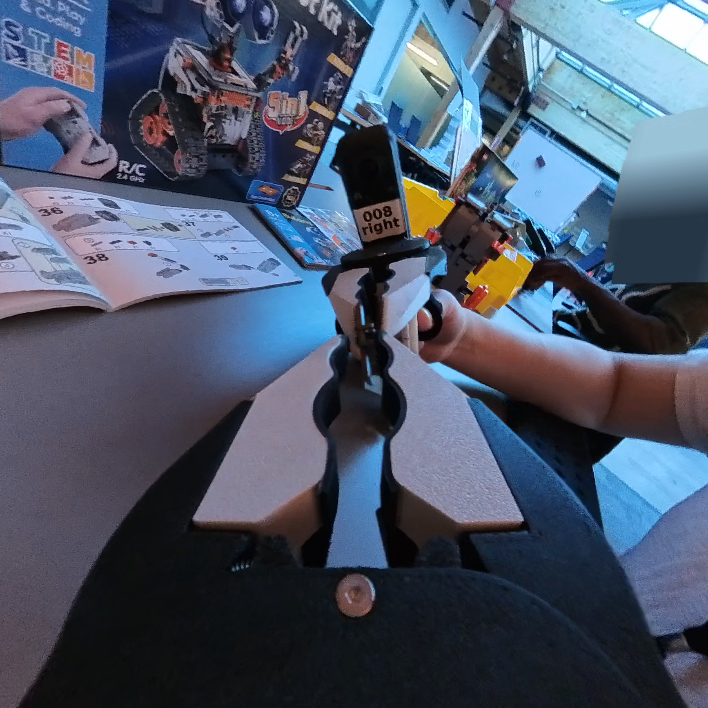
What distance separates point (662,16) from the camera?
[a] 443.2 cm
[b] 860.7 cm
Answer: a
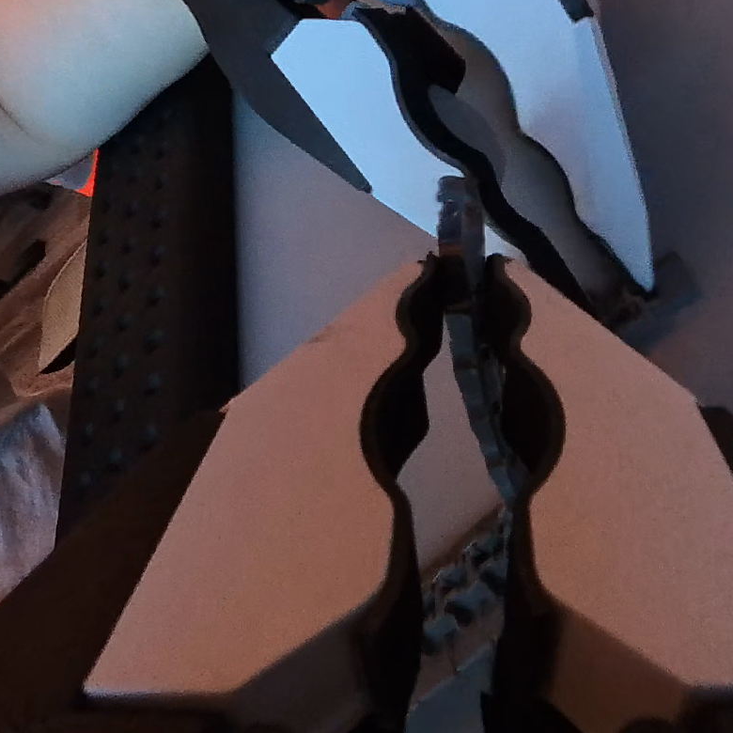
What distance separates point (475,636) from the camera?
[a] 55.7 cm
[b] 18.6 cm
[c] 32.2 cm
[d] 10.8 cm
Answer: b
